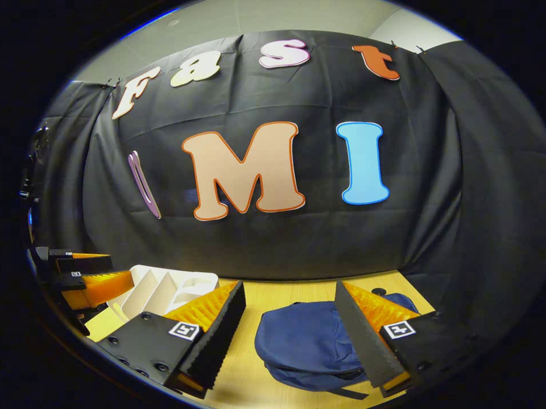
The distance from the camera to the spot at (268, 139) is 48.2 cm.
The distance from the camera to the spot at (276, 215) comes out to 54.1 cm.
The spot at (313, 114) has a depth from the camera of 47.2 cm.
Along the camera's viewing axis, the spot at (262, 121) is 47.7 cm out.
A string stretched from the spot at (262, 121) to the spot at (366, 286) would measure 71.6 cm.
